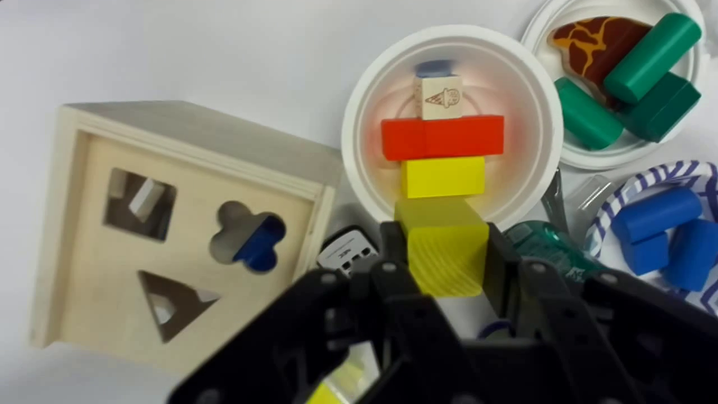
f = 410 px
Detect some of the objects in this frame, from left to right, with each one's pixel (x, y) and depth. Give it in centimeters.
1. wooden shape sorter box: [127, 269]; 23.0 cm
2. blue block: [257, 253]; 23.3 cm
3. white remote control: [351, 244]; 34.2 cm
4. red block: [406, 138]; 30.4 cm
5. blue block: [436, 68]; 31.1 cm
6. wooden ice cream block: [441, 97]; 29.7 cm
7. white bowl: [499, 76]; 29.4 cm
8. green plastic bottle: [538, 239]; 29.8 cm
9. green block: [593, 124]; 31.8 cm
10. blue block: [647, 255]; 34.6 cm
11. green block: [650, 119]; 30.6 cm
12. green block: [666, 44]; 29.5 cm
13. blue block: [672, 207]; 32.9 cm
14. blue block: [694, 248]; 33.9 cm
15. blue striped paper bowl: [702, 178]; 32.5 cm

